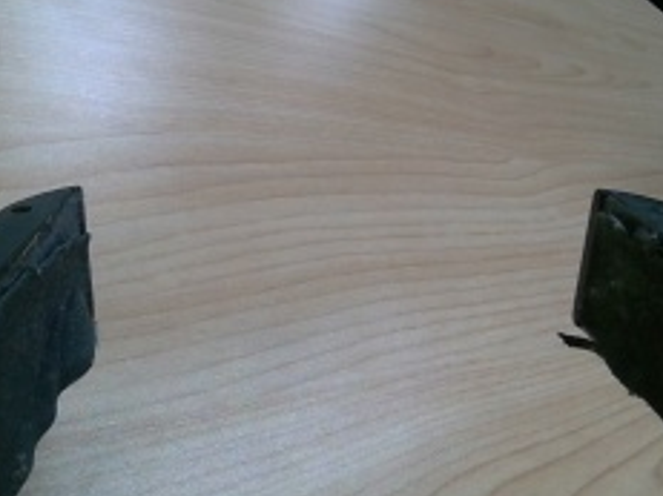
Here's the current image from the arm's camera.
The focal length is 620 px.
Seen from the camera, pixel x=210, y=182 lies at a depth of 17.2 centimeters.
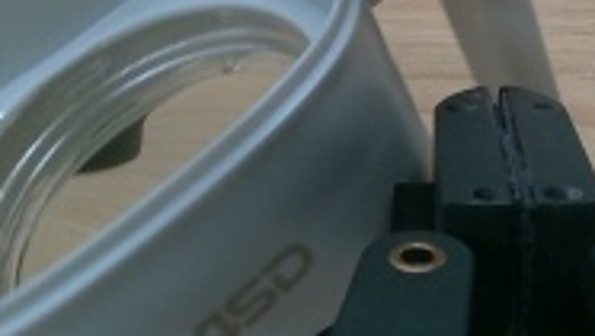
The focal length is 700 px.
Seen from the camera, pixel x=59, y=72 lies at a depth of 14.1 centimeters.
